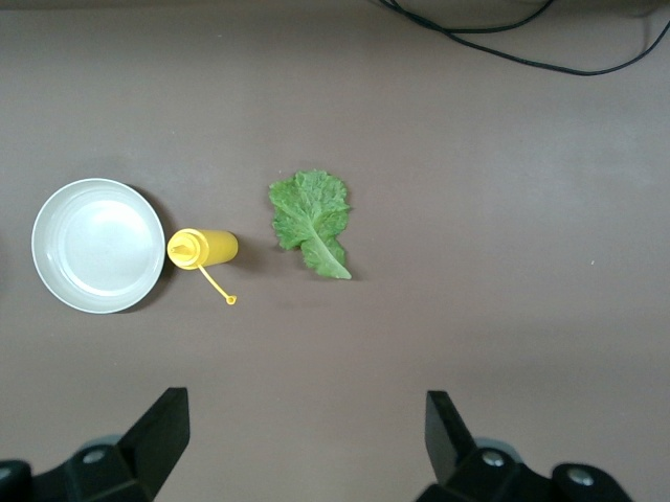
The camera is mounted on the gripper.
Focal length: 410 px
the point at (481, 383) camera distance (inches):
23.9
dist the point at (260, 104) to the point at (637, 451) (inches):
30.2
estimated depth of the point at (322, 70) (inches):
23.2
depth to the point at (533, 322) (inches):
23.6
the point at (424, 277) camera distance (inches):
23.7
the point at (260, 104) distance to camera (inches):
23.4
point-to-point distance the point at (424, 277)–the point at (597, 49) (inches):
16.2
